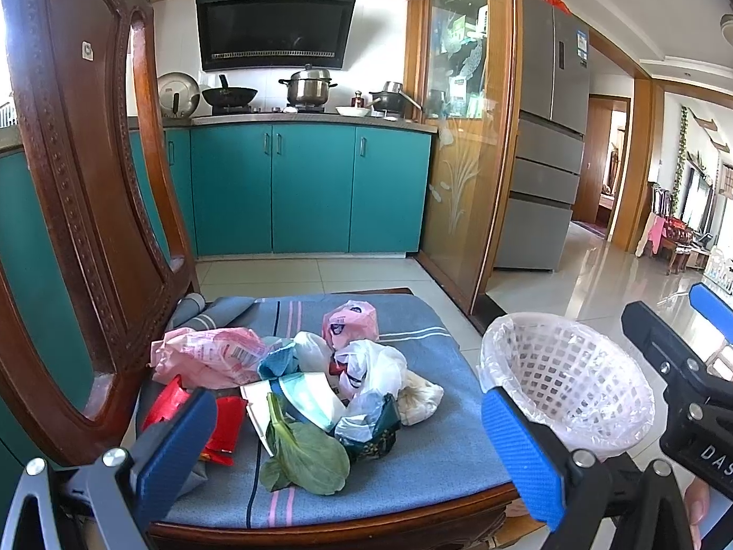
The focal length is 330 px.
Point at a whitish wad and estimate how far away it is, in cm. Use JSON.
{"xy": [419, 403], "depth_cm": 32.4}
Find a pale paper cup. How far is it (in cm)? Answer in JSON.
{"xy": [308, 395], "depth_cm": 29.7}
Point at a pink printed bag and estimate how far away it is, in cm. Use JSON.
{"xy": [208, 353], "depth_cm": 26.7}
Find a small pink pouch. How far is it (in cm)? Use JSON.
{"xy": [351, 323], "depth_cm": 41.2}
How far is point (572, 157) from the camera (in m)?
1.543
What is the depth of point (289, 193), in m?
1.598
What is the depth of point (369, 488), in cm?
25.6
